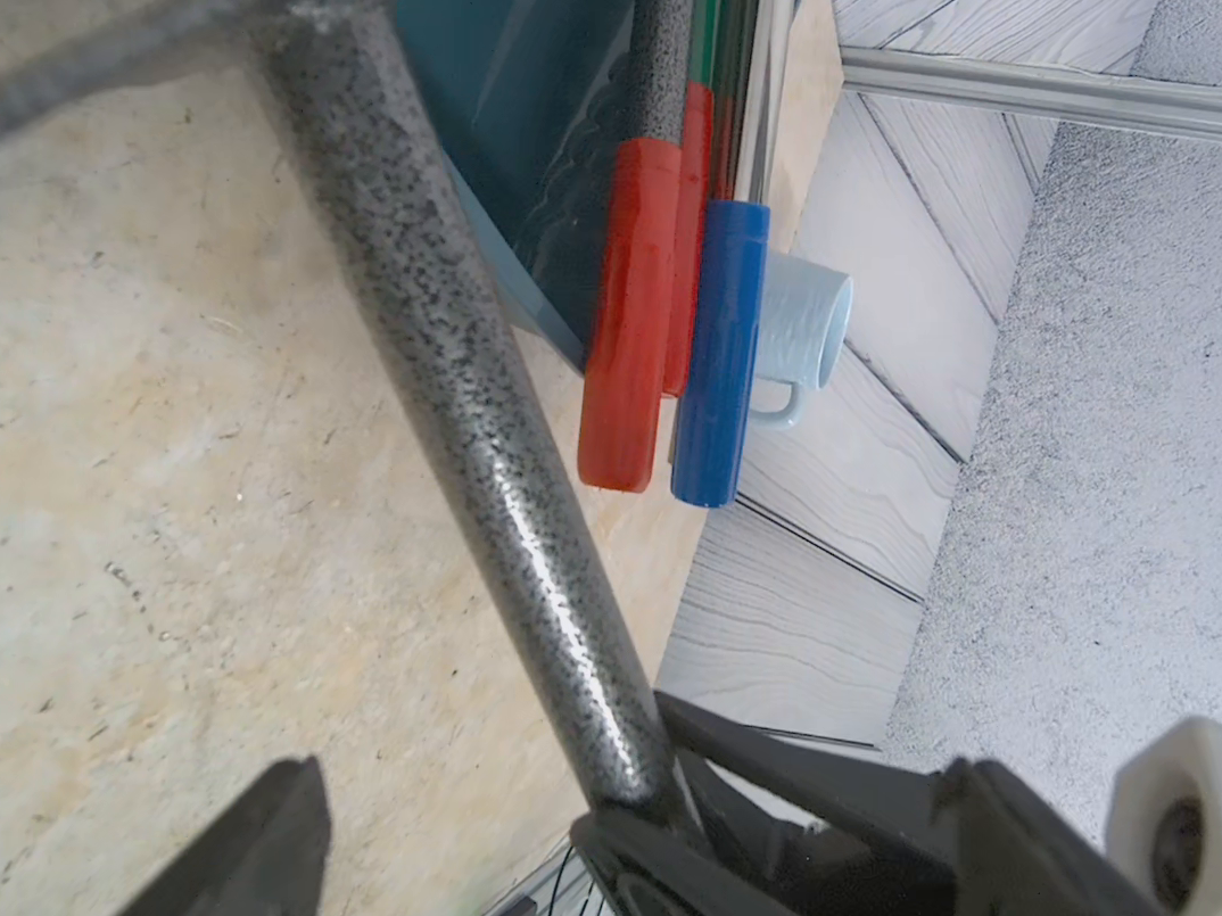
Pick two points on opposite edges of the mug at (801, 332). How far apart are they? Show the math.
Actual span ~ 12.0 cm
Edges: (788, 427), (812, 263)
Span in pixels = sqrt((812 - 788)**2 + (427 - 263)**2) = 166 px
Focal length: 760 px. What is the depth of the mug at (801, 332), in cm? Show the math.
Depth = focal length * actual span / span in pixels = 760 * 12.0 / 166 = 54.9 cm
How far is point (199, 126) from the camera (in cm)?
19.7
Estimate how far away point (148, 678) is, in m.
0.226
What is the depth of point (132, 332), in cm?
19.5
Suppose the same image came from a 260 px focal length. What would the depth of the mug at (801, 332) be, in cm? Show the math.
Depth = focal length * actual span / span in pixels = 260 * 12.0 / 166 = 18.8 cm
